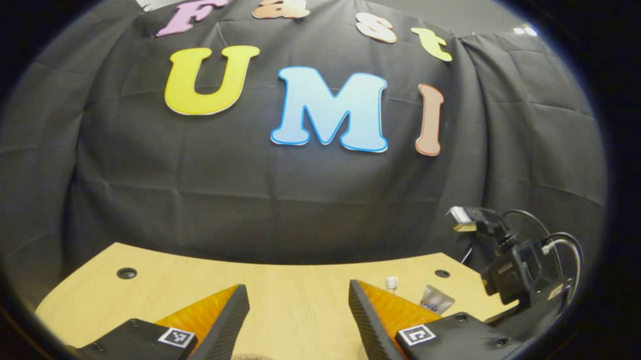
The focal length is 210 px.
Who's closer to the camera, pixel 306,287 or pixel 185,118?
pixel 306,287
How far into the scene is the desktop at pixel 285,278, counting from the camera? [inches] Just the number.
17.8
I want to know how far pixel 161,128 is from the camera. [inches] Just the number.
19.9
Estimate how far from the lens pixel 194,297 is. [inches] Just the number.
11.6
